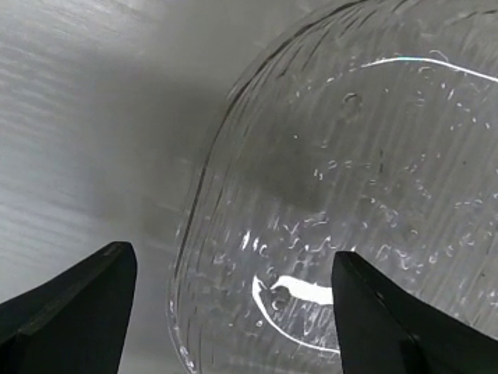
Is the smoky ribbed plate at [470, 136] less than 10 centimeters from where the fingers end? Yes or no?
yes
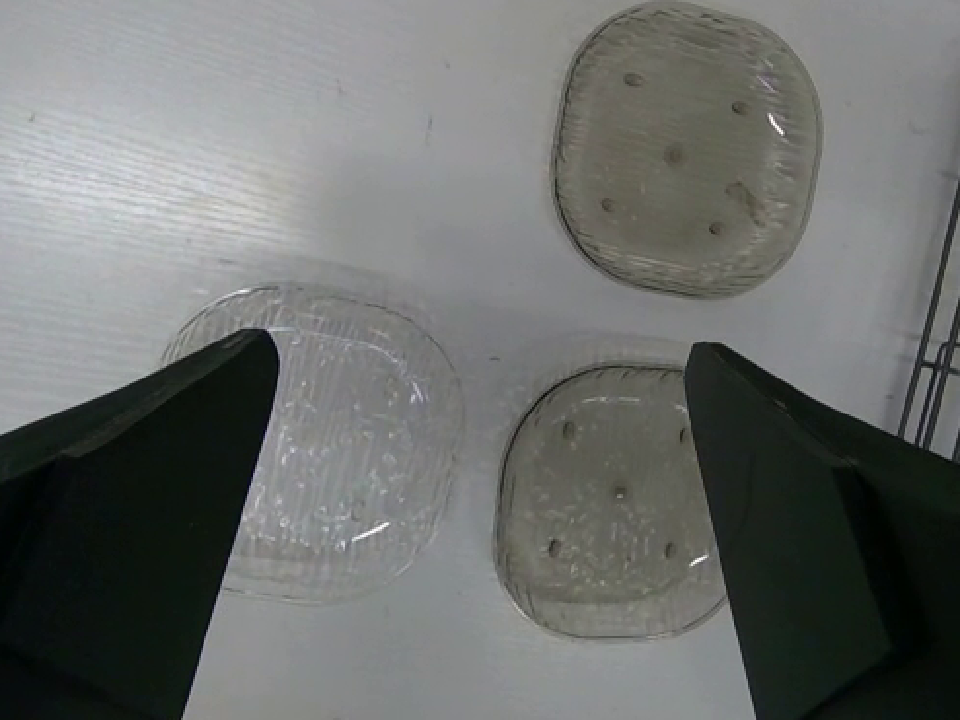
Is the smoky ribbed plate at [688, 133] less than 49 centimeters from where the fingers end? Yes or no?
yes
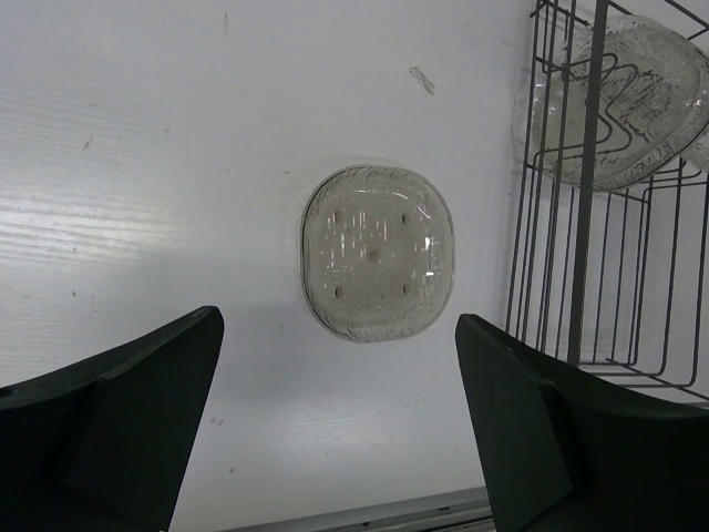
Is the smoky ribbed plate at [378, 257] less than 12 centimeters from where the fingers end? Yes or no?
no
